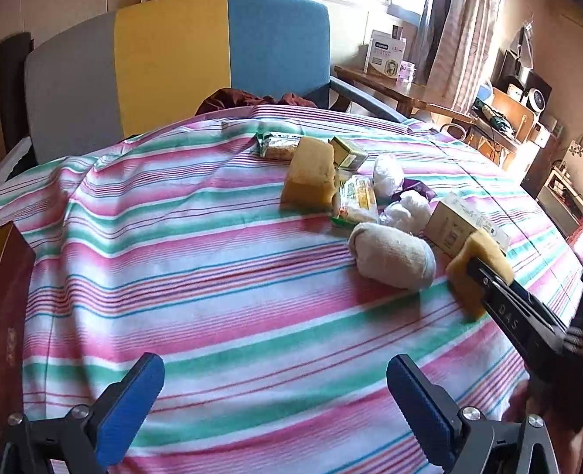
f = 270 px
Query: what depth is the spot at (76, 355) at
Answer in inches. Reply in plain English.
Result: Along the camera's viewing axis, the spot at (76, 355) is 5.5 inches out.
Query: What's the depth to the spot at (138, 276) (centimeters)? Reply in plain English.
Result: The camera is separated from the spot at (138, 276) by 19.9 centimeters.
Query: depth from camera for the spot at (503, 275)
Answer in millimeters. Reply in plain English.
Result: The spot at (503, 275) is at a depth of 187 millimeters.
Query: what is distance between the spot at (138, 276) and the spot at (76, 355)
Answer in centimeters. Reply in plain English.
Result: Going straight from the spot at (138, 276) to the spot at (76, 355) covers 8.7 centimeters.
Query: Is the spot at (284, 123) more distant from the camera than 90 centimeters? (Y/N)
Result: N
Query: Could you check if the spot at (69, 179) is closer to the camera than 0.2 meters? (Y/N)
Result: N
